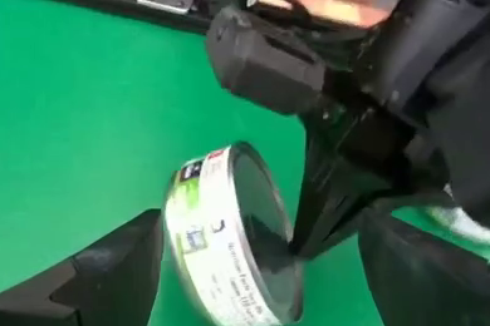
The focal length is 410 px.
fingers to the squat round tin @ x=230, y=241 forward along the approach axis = 3.4 centimetres.
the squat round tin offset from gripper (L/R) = 0.4 centimetres left.
